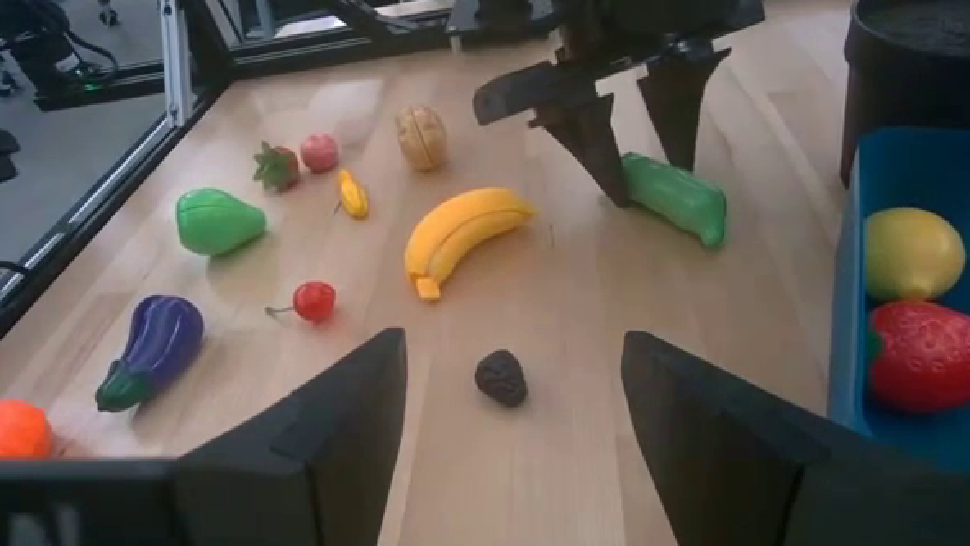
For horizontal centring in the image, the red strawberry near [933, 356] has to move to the left.
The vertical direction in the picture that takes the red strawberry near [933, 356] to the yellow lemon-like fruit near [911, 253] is up.
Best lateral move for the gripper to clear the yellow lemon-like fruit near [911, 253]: left.
